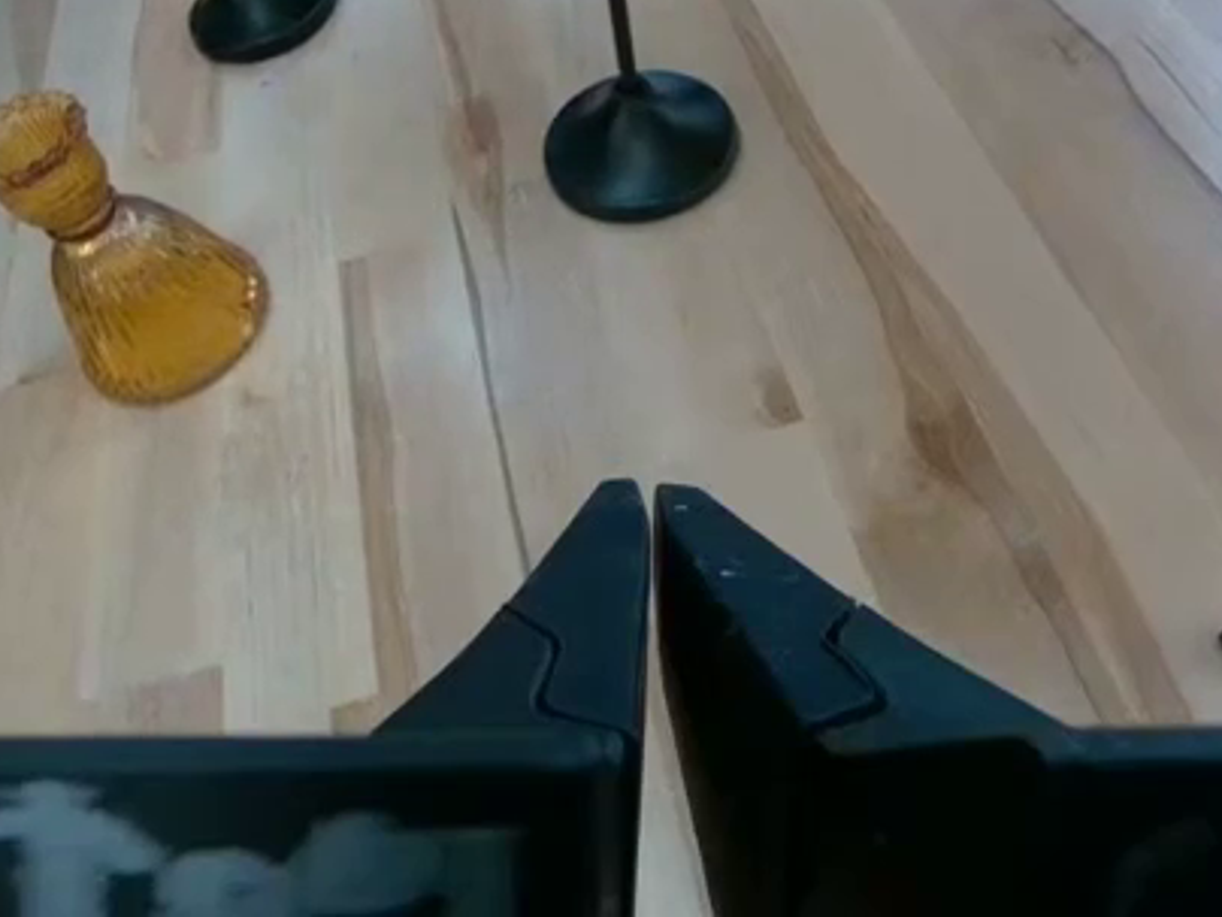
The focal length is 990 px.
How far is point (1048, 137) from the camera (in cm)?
31.9
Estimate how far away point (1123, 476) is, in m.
0.25
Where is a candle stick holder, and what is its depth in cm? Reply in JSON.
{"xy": [264, 7], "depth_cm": 42.2}
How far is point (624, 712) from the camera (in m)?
0.06
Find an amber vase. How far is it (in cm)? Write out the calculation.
Pixel: (158, 285)
Opposite edges: (27, 96), (211, 380)
Size in pixels = √((211 - 27)² + (380 - 96)²) = 338 px
Physical size ≈ 10.1 cm
Depth = focal length × physical size / size in pixels = 990 × 10.1 / 338 = 29.6 cm
